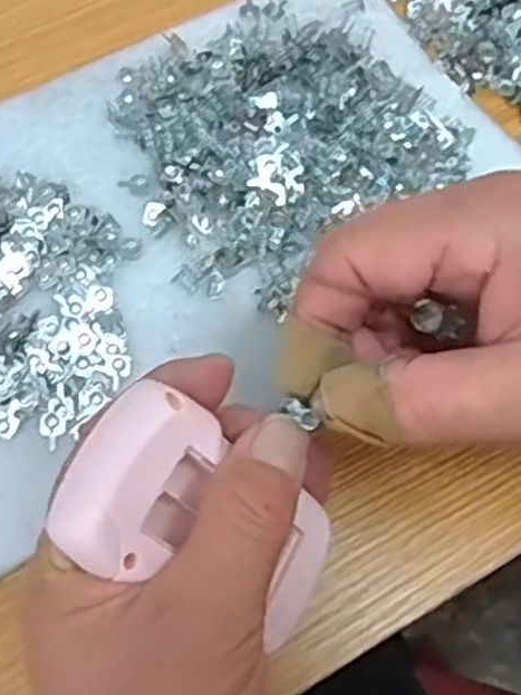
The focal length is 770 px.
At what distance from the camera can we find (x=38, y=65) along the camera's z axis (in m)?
0.359

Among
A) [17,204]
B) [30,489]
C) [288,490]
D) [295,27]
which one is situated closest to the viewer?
[288,490]

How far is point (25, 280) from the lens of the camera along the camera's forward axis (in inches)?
12.09

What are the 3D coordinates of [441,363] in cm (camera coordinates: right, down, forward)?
(4.6, 0.3, 20.9)

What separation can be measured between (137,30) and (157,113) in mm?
62

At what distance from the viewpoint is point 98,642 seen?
19.4 cm

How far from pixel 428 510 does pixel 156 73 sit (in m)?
0.222

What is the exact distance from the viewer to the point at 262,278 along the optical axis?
321 mm

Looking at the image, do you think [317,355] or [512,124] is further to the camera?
[512,124]

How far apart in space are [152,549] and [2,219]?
0.563ft

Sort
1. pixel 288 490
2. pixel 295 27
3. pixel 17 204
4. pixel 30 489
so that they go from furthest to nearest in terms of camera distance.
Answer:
pixel 295 27 → pixel 17 204 → pixel 30 489 → pixel 288 490

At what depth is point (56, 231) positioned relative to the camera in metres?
0.316

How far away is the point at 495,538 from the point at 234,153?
0.182m

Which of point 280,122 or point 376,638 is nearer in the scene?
point 376,638

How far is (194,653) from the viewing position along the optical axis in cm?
19.0

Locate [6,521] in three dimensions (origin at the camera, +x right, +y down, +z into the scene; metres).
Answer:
(-0.093, 0.063, 0.279)

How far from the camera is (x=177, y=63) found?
35.0 cm

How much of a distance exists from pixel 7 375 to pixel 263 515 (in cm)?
13.5

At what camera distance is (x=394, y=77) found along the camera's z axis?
0.363 meters

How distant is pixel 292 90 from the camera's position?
350 millimetres

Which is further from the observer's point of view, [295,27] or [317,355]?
[295,27]

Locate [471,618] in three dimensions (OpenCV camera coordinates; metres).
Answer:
(0.266, 0.346, 1.086)
